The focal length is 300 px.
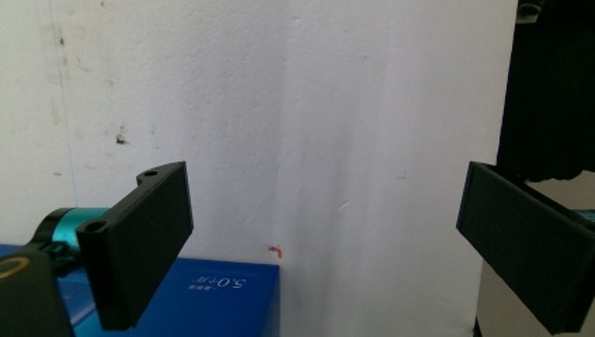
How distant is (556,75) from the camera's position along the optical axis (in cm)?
28.2

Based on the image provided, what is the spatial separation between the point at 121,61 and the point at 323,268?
0.656 ft

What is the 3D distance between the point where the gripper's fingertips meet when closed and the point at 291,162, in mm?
96

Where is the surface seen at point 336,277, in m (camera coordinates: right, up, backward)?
(0.029, -0.078, -0.216)

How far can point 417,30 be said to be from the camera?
188mm

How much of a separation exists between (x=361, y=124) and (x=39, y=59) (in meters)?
0.23

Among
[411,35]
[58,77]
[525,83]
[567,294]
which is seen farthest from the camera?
[525,83]

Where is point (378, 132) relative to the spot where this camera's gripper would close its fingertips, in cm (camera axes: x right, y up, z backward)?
(4.3, 3.0, -8.7)

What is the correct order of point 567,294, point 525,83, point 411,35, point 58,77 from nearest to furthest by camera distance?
point 567,294 → point 411,35 → point 58,77 → point 525,83

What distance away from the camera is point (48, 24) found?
0.669ft

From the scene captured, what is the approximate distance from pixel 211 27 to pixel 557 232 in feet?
0.66

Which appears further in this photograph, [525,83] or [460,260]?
[525,83]

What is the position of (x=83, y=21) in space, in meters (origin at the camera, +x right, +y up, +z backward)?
(-0.143, 0.098, -0.202)

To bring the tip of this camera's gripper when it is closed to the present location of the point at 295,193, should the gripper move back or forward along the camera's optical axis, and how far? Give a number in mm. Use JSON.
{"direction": "forward", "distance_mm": 97}

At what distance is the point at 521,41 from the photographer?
0.978ft

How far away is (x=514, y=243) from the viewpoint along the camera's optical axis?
0.260ft

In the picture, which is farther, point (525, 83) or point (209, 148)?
point (525, 83)

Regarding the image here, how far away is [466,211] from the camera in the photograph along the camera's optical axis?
0.324 ft

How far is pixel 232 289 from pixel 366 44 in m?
0.18

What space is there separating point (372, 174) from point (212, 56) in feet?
0.43

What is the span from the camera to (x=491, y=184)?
0.09m

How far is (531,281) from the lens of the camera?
0.242ft

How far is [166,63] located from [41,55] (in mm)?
89

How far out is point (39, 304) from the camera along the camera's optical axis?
2.00 inches

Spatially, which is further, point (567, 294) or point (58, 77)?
point (58, 77)

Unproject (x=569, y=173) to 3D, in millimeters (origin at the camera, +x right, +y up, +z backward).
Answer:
(276, -6, -305)

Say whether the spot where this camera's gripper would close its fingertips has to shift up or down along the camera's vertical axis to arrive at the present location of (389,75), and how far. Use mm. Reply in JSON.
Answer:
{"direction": "up", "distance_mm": 66}
